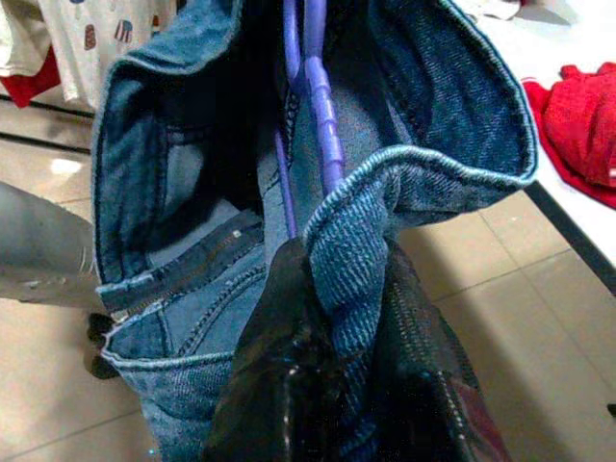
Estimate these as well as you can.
I'd like the distance from the camera to the point at x=139, y=126. 169 millimeters
Report the depth value at the point at x=46, y=238. 361 millimeters
Which is nearer to us in this shot, the point at x=140, y=237 or the point at x=448, y=44? the point at x=448, y=44
How far off is the point at x=83, y=251 from whoever took this picture? 405 millimeters
Taking 460 millimeters as the threshold, is the point at x=52, y=412 beyond it from the camera? yes
